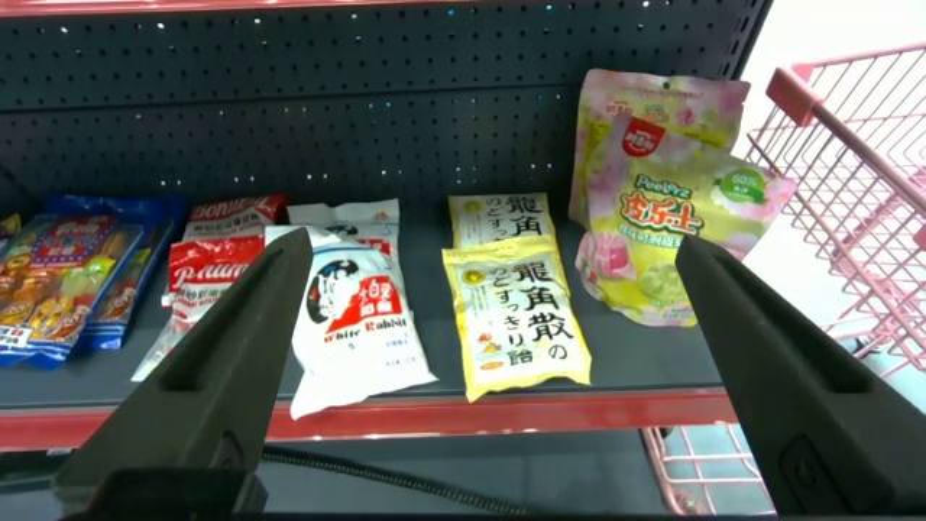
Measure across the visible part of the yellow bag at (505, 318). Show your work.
Actual size ≈ 10.4 cm
Edge pixels: (457, 327), (569, 308)
Apparent size = √((569 − 457)² + (327 − 308)²) = 114 px
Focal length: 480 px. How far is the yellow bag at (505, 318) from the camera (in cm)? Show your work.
Depth = focal length × actual size / apparent size = 480 × 10.4 / 114 = 43.8 cm
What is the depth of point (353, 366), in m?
0.39
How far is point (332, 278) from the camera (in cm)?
41.7
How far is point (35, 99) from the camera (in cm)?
44.8
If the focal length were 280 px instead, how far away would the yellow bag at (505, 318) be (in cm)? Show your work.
Depth = focal length × actual size / apparent size = 280 × 10.4 / 114 = 25.5 cm
